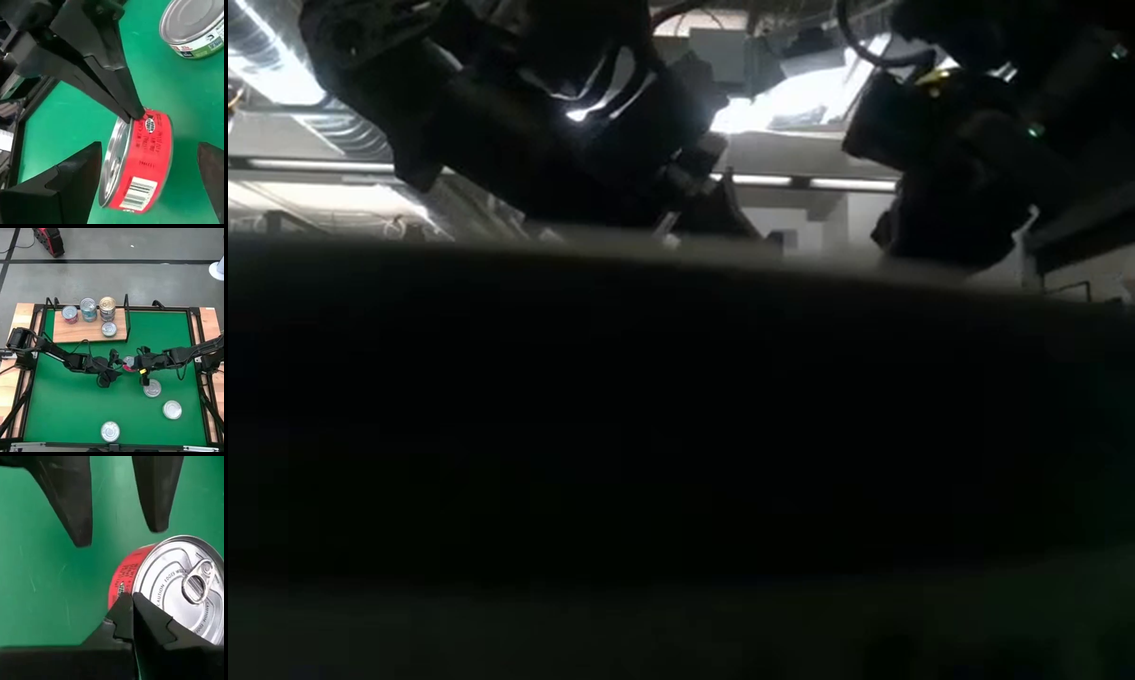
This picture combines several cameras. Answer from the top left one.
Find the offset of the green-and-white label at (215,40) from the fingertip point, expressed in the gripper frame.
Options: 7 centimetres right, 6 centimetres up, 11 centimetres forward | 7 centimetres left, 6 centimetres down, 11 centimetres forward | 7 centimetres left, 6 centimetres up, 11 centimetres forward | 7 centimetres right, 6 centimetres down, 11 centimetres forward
7 centimetres right, 6 centimetres up, 11 centimetres forward

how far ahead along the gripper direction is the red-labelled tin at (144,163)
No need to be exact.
1 centimetre

